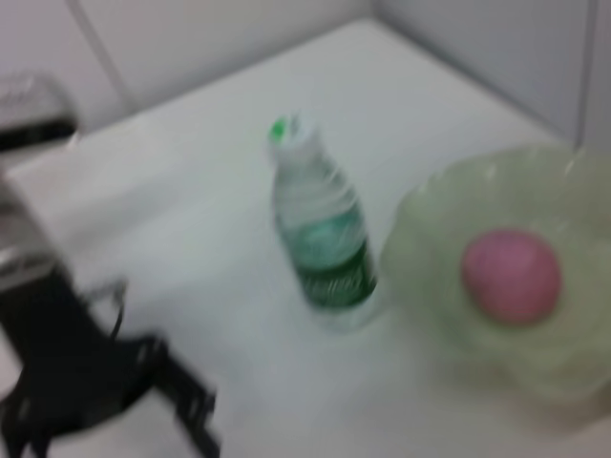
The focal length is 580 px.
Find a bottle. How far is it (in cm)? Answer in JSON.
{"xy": [317, 209], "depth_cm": 35.8}
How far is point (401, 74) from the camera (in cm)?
67.8
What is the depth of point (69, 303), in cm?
32.6
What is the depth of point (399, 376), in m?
0.403
